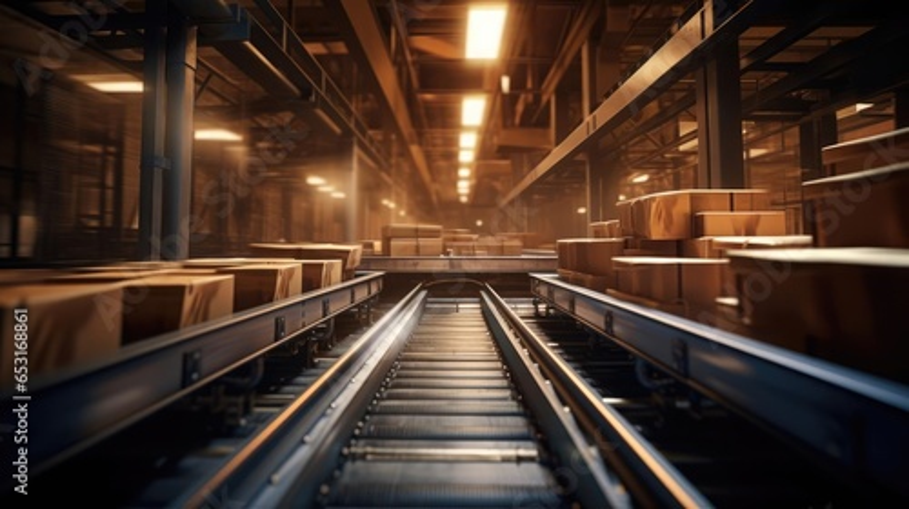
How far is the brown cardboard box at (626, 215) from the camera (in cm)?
366.2
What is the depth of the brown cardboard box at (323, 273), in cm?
364.8
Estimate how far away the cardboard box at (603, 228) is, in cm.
447.7
